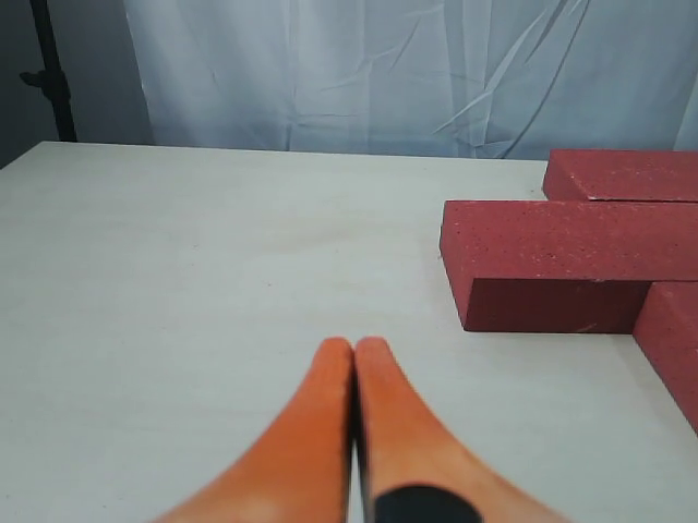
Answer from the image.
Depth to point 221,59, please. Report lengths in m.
0.71 m
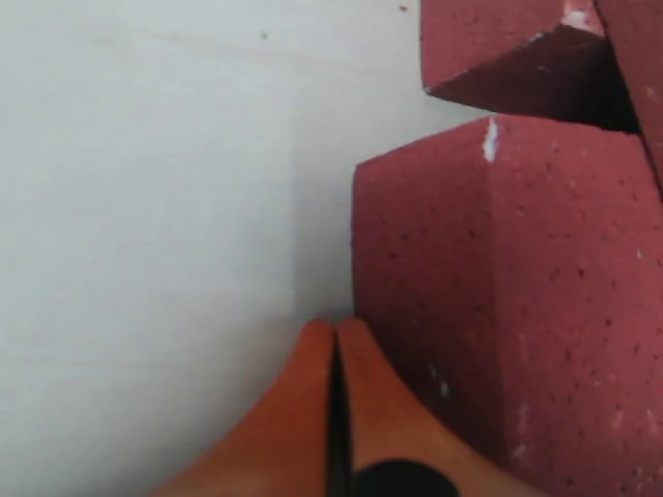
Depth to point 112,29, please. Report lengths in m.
0.11 m
